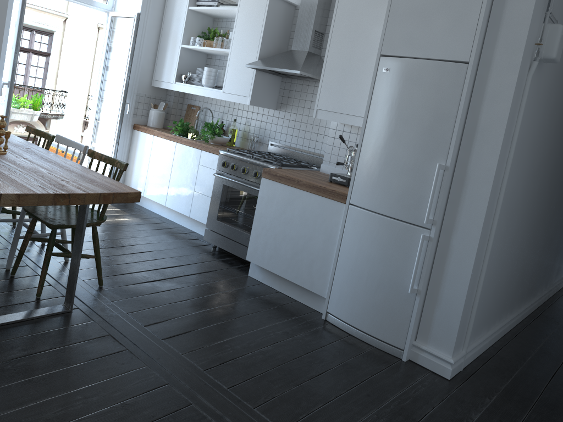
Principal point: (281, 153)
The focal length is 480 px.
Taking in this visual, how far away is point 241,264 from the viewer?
410cm

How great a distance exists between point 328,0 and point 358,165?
191 centimetres

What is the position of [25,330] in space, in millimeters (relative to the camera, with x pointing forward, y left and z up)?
(2443, 1294, -895)

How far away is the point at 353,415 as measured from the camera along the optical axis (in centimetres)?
227

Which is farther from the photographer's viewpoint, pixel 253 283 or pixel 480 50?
pixel 253 283

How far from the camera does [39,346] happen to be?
2.33 metres

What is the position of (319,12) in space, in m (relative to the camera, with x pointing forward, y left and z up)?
(4.34, -0.34, 1.26)

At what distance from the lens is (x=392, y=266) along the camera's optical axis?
9.75 ft

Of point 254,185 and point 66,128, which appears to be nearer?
point 254,185

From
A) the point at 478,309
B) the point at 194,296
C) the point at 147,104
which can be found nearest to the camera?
the point at 478,309

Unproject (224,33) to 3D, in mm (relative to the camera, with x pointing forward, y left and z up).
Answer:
(5327, 626, 1316)

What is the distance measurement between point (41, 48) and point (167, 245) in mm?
10527

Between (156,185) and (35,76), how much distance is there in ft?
30.8

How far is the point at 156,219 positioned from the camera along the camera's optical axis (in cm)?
497

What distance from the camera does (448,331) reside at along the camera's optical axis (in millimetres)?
2824

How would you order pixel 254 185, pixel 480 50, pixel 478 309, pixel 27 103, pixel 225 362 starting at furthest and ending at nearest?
pixel 27 103
pixel 254 185
pixel 478 309
pixel 480 50
pixel 225 362

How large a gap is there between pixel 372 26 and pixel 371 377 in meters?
2.34

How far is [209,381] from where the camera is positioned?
7.58 ft

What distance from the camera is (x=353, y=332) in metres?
3.12

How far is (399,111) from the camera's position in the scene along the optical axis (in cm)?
300

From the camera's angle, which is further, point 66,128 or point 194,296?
point 66,128

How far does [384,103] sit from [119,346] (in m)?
2.07

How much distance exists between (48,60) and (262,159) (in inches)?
426
